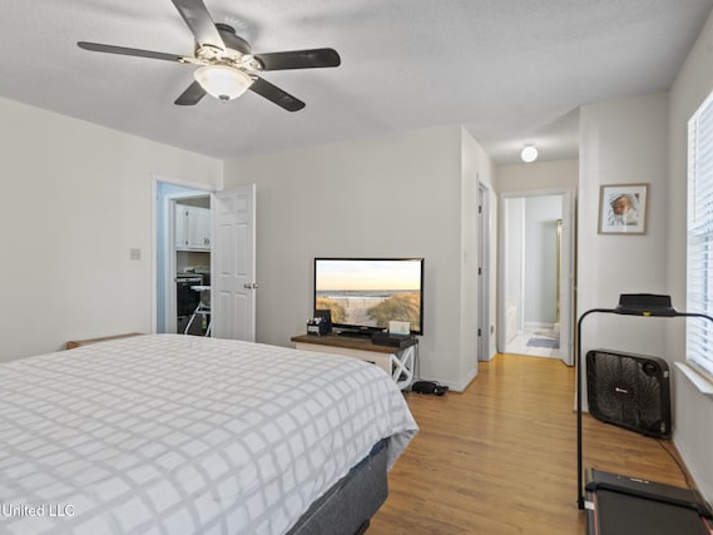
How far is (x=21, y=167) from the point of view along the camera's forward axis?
10.9ft

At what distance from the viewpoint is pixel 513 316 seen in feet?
20.5

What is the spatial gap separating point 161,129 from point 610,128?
156 inches

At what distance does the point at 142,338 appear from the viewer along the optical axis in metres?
2.32

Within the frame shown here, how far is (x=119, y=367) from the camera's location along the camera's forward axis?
66.6 inches

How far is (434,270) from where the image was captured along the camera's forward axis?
383 cm

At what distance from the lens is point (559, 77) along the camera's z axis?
273cm

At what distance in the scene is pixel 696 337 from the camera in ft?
7.48

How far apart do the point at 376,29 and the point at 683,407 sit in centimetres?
293

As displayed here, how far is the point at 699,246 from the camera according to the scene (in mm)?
2231

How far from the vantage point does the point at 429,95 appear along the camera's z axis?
3.06 meters

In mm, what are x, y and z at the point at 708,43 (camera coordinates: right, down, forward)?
(1825, -1162, 2031)

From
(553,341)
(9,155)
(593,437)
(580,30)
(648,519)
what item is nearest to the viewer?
(648,519)

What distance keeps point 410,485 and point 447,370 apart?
5.69ft

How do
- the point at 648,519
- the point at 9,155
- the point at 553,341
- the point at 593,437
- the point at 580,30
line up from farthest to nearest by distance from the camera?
the point at 553,341
the point at 9,155
the point at 593,437
the point at 580,30
the point at 648,519

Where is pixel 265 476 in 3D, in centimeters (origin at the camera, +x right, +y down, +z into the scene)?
(-25, 57, 109)

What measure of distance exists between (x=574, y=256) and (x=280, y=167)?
368 centimetres

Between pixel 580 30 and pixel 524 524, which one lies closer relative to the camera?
pixel 524 524

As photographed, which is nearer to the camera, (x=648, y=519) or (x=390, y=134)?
(x=648, y=519)

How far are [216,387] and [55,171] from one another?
324 centimetres

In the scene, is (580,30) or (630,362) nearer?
(580,30)

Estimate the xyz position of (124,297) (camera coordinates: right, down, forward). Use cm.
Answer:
(-231, 30, 405)

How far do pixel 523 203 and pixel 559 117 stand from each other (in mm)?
3607
